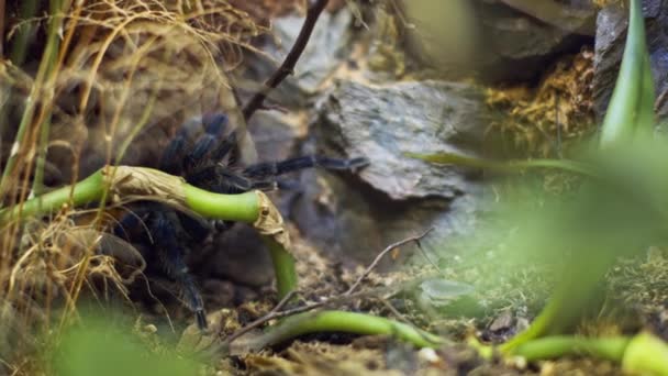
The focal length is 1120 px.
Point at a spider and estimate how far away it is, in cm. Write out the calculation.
Location: (211, 177)
Edges: (147, 247), (316, 155)
Apparent span = √((316 − 147)² + (247 − 155)²) = 192 px
Actual span ≈ 11.6 cm
Distance from the camera = focal length × actual span / apparent span = 1120 × 11.6 / 192 = 67.7 cm
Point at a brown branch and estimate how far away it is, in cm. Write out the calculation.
Location: (316, 305)
Edges: (211, 351), (433, 228)
Apparent span = √((433 − 211)² + (351 − 228)²) = 254 px
Actual span ≈ 13.0 cm
Distance from the camera = focal length × actual span / apparent span = 1120 × 13.0 / 254 = 57.3 cm
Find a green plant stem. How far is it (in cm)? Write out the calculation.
Location: (347, 327)
Edges: (262, 335), (444, 340)
Apparent span = √((444 − 262)² + (340 − 335)²) = 182 px
Actual span ≈ 9.6 cm
Distance from the camera = focal length × actual span / apparent span = 1120 × 9.6 / 182 = 59.1 cm
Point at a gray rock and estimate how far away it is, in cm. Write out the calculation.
Location: (390, 172)
Edges: (318, 244), (469, 86)
Apparent span = √((469 − 318)² + (244 − 86)²) = 219 px
Actual span ≈ 14.9 cm
Distance from the camera = focal length × actual span / apparent span = 1120 × 14.9 / 219 = 76.2 cm
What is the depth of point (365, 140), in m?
0.77
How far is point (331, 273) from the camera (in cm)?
73.1
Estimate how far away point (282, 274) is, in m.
0.66
